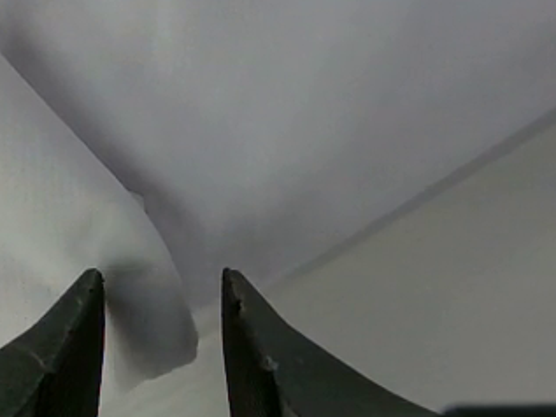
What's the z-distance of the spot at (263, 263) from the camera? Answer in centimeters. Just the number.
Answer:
17
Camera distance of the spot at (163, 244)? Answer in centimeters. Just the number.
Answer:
16
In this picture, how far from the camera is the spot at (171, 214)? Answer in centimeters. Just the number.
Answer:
16
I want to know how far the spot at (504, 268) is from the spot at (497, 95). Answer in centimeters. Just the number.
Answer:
4
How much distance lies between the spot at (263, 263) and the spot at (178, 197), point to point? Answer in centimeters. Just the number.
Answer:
3
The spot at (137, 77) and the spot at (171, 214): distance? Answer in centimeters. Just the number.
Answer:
3
